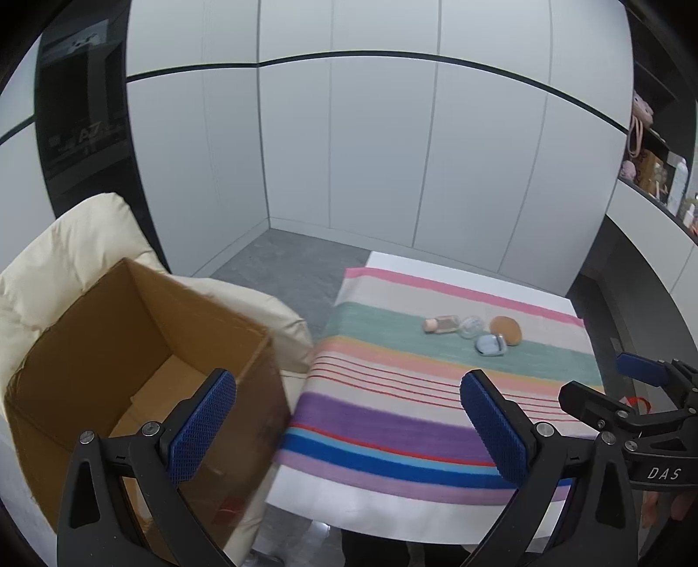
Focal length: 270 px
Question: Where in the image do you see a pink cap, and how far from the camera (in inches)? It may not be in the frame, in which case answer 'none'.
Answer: x=430, y=326, 16.9 inches

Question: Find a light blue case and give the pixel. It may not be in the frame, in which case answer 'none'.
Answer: x=490, y=345

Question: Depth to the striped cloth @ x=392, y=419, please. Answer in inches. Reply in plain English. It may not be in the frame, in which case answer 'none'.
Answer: The distance from the camera to the striped cloth @ x=392, y=419 is 12.9 inches.

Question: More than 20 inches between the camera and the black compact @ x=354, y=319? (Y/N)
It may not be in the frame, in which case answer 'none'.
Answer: none

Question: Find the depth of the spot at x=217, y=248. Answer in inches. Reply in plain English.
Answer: From where the picture was taken, the spot at x=217, y=248 is about 49.7 inches away.

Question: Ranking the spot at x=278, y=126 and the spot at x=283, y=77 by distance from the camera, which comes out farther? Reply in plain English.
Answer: From the camera's viewpoint, the farther of the spot at x=278, y=126 and the spot at x=283, y=77 is the spot at x=278, y=126.

